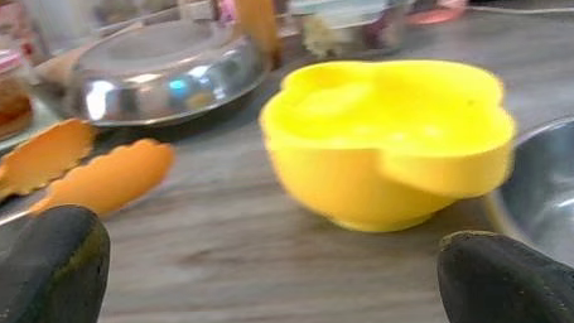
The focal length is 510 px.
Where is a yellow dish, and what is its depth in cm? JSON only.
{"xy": [390, 121], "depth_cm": 27.2}
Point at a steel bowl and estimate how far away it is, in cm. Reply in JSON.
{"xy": [158, 75], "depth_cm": 36.9}
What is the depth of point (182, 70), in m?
0.370
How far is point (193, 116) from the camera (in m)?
0.379
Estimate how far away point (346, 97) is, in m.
0.279
